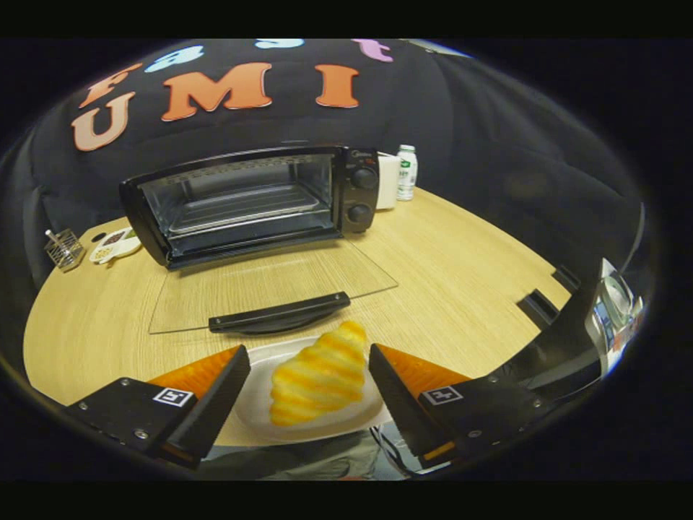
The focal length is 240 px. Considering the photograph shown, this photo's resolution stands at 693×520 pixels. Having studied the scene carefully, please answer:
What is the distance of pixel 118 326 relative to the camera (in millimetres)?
197

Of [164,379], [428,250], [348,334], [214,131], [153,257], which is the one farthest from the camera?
[214,131]

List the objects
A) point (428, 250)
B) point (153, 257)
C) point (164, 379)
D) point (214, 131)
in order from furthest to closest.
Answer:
1. point (214, 131)
2. point (428, 250)
3. point (153, 257)
4. point (164, 379)

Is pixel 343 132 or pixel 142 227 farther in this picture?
pixel 343 132

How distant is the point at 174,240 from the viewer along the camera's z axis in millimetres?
296

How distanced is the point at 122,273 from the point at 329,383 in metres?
0.443

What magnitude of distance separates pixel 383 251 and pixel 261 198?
0.823 ft

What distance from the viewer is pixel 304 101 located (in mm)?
721

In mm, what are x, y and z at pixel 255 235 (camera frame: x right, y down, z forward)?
(-144, -45, 354)

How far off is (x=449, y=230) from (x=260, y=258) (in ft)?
1.298

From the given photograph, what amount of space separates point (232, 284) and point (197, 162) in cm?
19.6

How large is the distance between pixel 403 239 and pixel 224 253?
316mm

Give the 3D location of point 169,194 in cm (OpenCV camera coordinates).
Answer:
(-30.8, -14.1, 31.9)

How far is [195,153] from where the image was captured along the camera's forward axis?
707 millimetres

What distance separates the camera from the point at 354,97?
75.7cm

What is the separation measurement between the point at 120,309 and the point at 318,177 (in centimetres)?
41.0

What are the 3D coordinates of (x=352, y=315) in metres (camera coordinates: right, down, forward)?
(0.008, 0.073, 0.263)

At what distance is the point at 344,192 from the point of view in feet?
1.117

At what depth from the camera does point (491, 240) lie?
463 millimetres

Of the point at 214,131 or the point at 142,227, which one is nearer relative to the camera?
the point at 142,227

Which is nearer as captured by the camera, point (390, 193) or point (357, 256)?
point (357, 256)

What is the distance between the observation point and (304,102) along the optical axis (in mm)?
722

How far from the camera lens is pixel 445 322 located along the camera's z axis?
25.9cm
